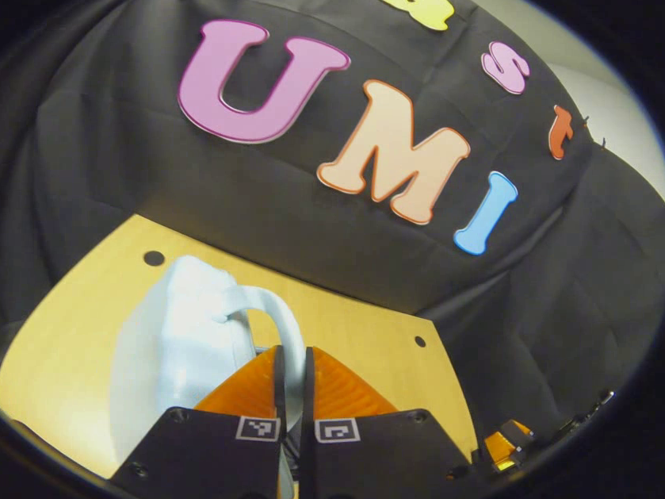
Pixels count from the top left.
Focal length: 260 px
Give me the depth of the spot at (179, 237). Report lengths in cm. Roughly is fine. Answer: Approximately 61cm.
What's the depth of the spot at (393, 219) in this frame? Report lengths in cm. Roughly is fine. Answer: About 62cm.
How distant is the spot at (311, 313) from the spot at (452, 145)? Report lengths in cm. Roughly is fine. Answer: It's about 60cm.
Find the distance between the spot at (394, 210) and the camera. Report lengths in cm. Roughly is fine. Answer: About 61cm.
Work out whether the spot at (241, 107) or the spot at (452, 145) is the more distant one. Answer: The spot at (452, 145) is the more distant one.
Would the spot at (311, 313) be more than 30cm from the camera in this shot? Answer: yes
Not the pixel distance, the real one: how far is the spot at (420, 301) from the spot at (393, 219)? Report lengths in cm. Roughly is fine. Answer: About 40cm.
